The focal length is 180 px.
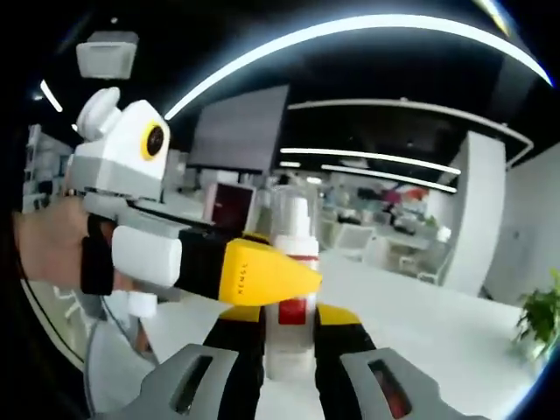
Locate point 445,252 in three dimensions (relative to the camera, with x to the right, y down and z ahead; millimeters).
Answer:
(1725, 375, 1517)

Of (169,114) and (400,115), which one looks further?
(169,114)

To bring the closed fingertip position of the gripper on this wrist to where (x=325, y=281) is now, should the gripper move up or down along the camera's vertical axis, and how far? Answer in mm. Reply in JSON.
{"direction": "down", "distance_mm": 238}

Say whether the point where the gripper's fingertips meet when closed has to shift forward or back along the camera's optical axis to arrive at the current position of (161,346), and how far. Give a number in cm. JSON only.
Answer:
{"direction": "forward", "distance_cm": 15.7}

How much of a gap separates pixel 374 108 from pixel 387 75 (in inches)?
35.90

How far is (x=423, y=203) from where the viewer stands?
4.356m

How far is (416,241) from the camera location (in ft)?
7.745

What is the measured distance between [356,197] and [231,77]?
4395mm

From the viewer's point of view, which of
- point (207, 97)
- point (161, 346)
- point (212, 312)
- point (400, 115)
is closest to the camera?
point (161, 346)

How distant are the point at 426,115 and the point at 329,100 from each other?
5.715 feet

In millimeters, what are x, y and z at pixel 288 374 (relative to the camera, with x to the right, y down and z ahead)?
(-2, 102, 90)

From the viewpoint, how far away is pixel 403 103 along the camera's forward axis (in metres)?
1.924

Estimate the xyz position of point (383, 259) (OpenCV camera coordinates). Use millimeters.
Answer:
(1260, 554, 2274)

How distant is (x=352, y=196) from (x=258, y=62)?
4257 millimetres

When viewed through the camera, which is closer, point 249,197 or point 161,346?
point 161,346

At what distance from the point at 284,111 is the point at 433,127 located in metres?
3.459

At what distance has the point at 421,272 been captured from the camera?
1.748 metres

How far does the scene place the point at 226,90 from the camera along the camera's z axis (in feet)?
9.022

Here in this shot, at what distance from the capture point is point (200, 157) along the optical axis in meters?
0.780

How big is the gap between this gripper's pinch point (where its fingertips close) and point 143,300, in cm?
51.1

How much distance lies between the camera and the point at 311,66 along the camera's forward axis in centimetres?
195.5

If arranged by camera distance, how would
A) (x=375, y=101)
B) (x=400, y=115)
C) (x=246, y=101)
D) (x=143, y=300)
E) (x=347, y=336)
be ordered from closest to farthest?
(x=347, y=336) → (x=143, y=300) → (x=246, y=101) → (x=375, y=101) → (x=400, y=115)

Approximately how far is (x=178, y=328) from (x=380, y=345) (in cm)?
58.0

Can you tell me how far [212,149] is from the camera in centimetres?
73.5

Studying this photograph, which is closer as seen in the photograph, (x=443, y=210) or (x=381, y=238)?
(x=381, y=238)

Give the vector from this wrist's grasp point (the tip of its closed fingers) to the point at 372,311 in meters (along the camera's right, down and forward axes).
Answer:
(0.298, 0.301, 0.471)

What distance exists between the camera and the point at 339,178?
17.476ft
